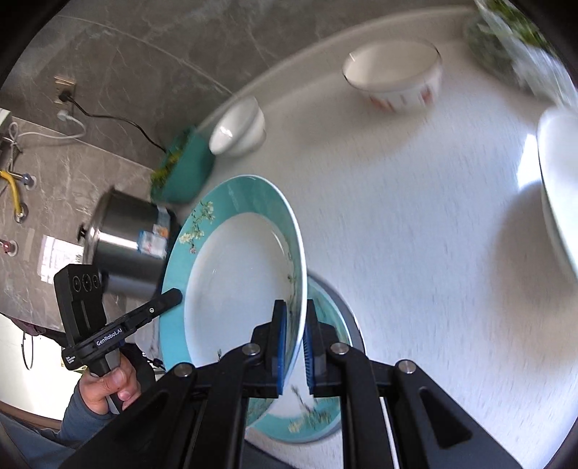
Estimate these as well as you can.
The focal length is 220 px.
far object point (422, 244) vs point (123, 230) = point (123, 230)
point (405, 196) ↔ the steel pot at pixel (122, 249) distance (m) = 0.502
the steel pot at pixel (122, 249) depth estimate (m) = 0.374
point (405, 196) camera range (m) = 0.183
